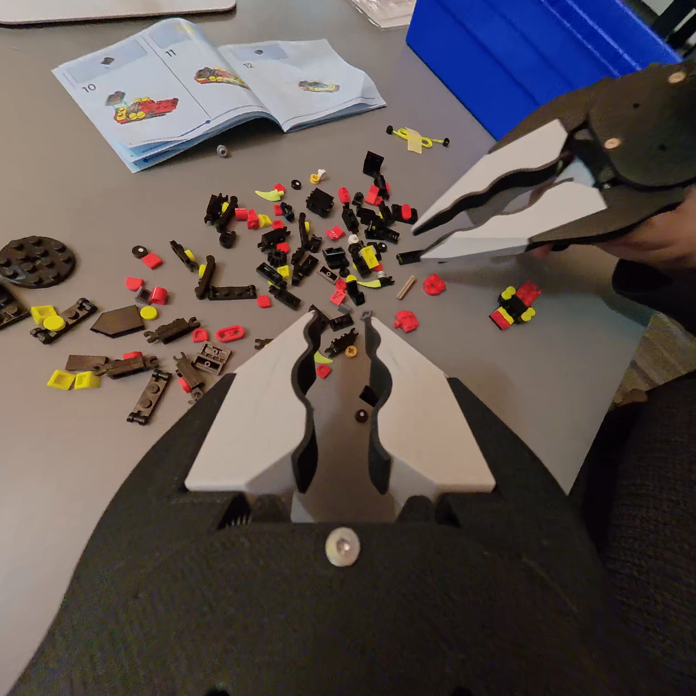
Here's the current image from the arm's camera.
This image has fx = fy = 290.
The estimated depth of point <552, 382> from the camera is 244 millimetres.
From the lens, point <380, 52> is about 352 millimetres away.
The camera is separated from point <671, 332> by 1581 millimetres.
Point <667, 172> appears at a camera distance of 152 millimetres.
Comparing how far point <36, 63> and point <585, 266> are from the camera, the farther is point <585, 266>.
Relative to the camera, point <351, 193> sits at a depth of 254 millimetres.
